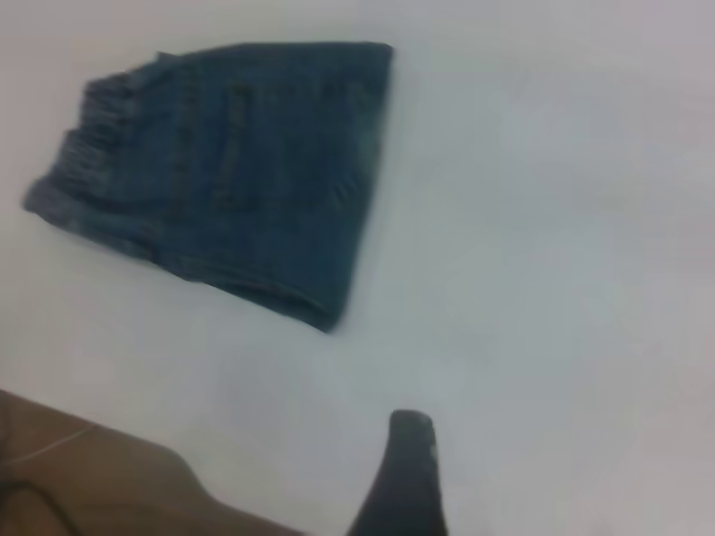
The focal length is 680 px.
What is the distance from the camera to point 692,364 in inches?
20.19

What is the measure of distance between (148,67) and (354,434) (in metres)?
0.387

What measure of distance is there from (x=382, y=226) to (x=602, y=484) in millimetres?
261

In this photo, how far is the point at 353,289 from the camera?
56.5 centimetres

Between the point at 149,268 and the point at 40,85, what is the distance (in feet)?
0.753

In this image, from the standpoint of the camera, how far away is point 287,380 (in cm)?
54.7

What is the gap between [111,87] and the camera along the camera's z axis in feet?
2.102

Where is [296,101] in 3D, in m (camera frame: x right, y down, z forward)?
(-0.049, -0.155, 0.609)

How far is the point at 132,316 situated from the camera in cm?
58.2

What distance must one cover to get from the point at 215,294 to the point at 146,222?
0.283ft

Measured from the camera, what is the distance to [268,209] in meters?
0.584

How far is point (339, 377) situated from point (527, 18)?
36.0 cm

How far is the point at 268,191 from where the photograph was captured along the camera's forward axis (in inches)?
23.04

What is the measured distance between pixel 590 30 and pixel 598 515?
0.402 metres

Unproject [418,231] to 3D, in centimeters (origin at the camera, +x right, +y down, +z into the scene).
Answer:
(5.7, -3.6, 57.4)

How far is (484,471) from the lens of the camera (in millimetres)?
506

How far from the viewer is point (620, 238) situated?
547 mm

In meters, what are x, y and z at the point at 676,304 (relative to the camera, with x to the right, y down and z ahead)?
(0.250, 0.023, 0.527)
